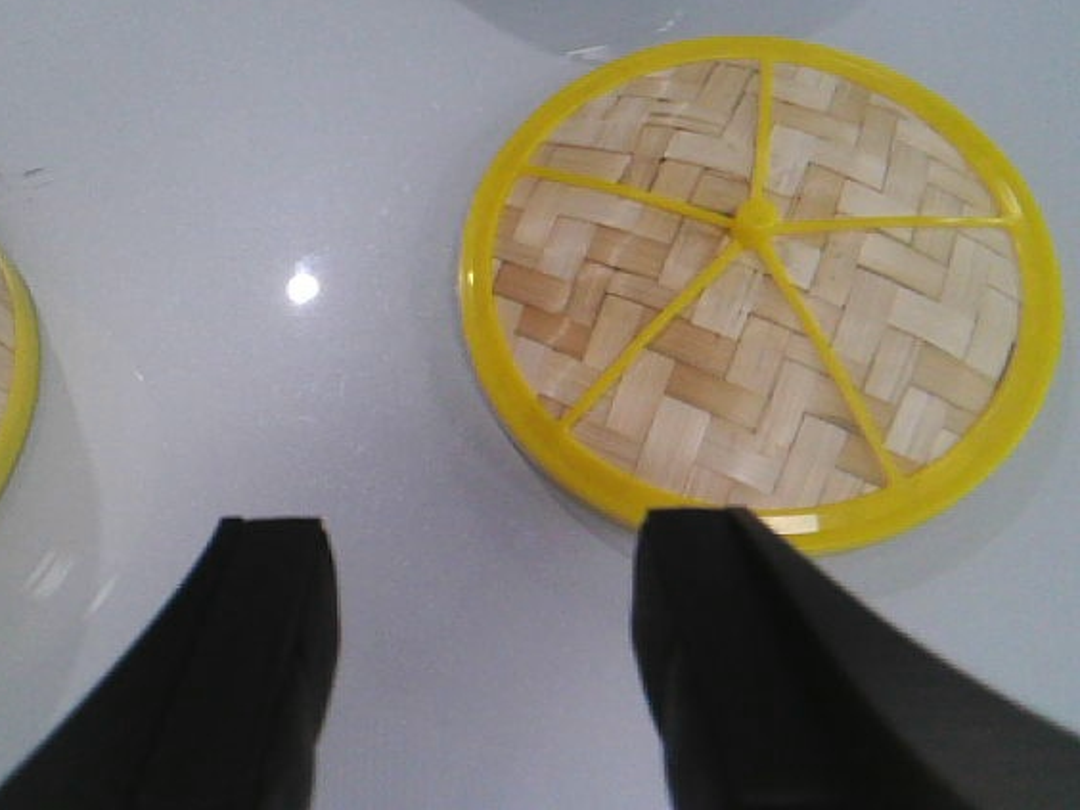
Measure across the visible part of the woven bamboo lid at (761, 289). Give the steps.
Real size: about 21.8 cm
Edges: (463, 248), (1059, 331)
Apparent size = sqrt((1059 - 463)^2 + (331 - 248)^2) = 602 px
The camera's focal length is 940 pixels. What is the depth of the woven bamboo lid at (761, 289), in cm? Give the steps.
Depth = focal length * real size / apparent size = 940 * 21.8 / 602 = 34.0 cm
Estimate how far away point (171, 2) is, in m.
0.485
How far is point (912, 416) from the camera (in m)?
0.326
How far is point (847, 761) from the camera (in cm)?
7.2
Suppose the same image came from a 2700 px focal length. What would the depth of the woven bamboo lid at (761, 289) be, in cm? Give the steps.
Depth = focal length * real size / apparent size = 2700 * 21.8 / 602 = 97.8 cm
